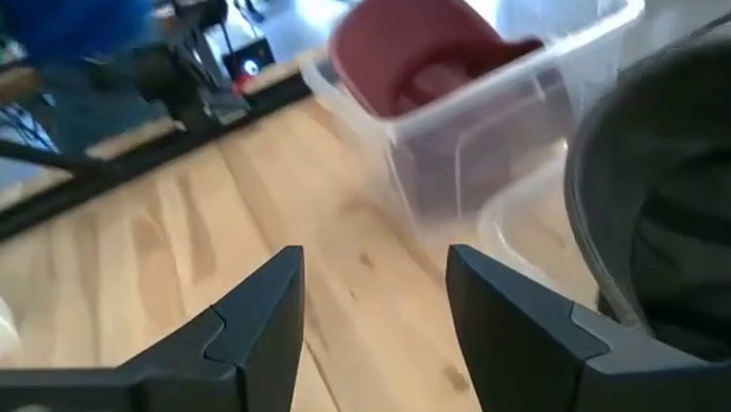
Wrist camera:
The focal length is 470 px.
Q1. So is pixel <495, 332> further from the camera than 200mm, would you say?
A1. No

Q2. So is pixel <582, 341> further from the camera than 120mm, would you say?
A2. No

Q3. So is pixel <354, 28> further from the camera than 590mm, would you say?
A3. No

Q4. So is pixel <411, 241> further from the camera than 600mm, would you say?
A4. No

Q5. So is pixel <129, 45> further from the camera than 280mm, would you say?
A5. Yes

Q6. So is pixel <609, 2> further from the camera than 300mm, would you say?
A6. Yes

